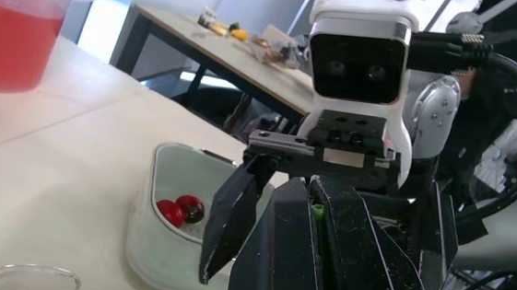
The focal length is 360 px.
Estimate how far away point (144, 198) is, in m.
0.291
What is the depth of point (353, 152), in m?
0.170
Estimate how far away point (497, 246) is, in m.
0.302
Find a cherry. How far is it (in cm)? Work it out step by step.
Location: (193, 207)
Edges: (185, 195), (199, 221)
Span in pixels = sqrt((199 - 185)**2 + (221 - 195)**2) = 30 px
Real span ~ 3.1 cm
Distance from the camera = focal length * real span / span in pixels = 360 * 3.1 / 30 = 37.2 cm
